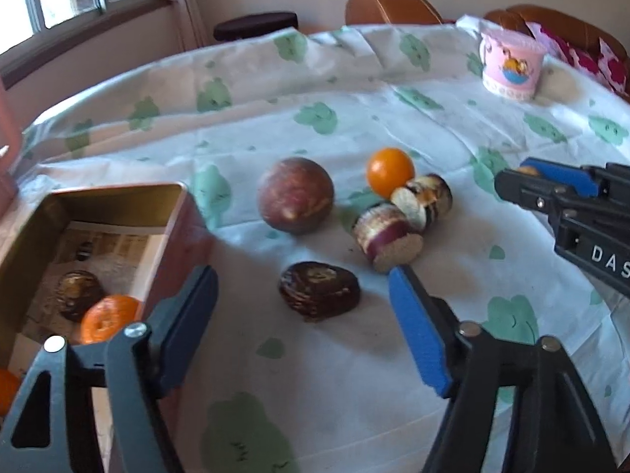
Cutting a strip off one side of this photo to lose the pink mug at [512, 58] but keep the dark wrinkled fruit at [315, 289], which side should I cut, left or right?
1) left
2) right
2)
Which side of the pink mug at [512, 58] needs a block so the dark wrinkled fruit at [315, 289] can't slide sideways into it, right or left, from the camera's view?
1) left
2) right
1)
